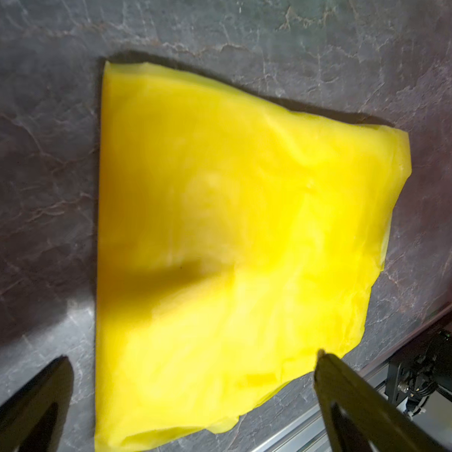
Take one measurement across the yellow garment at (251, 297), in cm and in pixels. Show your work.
Actual size ≈ 17.7 cm
Endpoints: (248, 410), (257, 98)
Size in pixels = sqrt((257 - 248)^2 + (410 - 98)^2) = 312 px
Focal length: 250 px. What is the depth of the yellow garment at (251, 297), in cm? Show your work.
Distance = focal length * actual size / size in pixels = 250 * 17.7 / 312 = 14.2 cm
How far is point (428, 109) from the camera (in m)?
0.234
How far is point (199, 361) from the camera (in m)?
0.142
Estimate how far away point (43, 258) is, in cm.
10.8
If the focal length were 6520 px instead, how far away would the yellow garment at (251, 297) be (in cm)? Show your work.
Distance = focal length * actual size / size in pixels = 6520 * 17.7 / 312 = 369.9 cm
